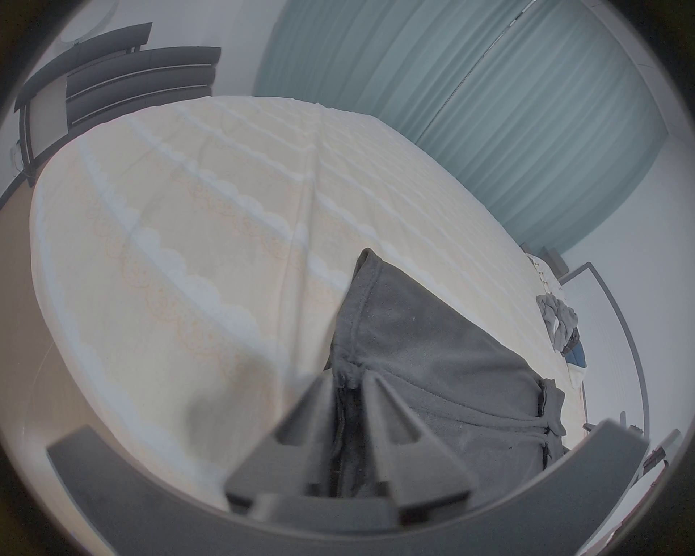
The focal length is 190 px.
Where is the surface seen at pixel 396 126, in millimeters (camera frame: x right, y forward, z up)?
(363, 1121, 1119)

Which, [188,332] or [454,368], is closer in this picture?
[188,332]

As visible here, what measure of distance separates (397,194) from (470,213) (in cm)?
44.8

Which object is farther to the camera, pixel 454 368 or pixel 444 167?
pixel 444 167

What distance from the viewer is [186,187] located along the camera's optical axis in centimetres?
11.5

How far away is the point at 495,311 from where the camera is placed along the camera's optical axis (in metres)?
0.26

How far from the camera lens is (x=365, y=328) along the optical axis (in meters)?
0.12

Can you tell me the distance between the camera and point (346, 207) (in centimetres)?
19.9

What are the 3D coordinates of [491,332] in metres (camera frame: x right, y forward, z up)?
(0.207, 0.222, -0.076)

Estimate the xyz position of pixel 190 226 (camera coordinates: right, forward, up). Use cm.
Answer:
(-10.8, 10.4, 3.7)

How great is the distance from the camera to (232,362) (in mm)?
81

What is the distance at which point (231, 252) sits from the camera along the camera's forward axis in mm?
111

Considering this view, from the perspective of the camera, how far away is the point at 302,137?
254mm

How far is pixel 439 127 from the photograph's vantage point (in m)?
1.02

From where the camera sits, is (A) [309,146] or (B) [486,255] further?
(B) [486,255]

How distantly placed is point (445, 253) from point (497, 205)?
4.947 ft

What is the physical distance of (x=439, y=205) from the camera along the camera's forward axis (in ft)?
1.30

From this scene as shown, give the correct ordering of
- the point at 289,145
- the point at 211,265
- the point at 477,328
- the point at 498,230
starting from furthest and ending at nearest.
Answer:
the point at 498,230
the point at 289,145
the point at 477,328
the point at 211,265

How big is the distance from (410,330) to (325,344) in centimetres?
7.2

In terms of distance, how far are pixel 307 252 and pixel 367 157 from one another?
1.019 ft

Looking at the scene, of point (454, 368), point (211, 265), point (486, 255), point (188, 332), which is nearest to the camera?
point (188, 332)

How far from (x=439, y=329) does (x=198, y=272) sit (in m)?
0.19

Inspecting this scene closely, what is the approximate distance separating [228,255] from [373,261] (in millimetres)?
111
